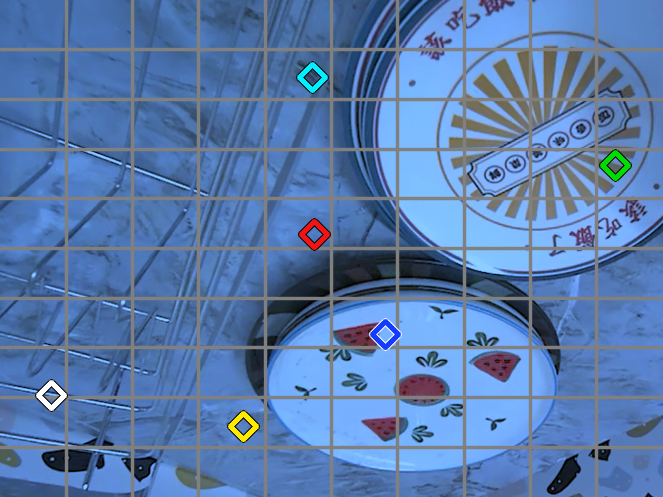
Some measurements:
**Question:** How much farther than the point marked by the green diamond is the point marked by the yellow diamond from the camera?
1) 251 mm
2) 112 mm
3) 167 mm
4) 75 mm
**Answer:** 1

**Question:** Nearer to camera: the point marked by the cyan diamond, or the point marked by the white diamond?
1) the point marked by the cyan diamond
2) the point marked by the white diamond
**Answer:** 1

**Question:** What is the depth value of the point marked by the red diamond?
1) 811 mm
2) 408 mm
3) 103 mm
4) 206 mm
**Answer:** 2

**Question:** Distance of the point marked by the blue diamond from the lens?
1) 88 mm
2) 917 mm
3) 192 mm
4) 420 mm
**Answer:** 4

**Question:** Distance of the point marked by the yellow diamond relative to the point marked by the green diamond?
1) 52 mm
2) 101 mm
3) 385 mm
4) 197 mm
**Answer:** 3

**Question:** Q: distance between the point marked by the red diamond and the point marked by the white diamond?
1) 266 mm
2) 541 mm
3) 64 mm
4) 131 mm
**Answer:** 1

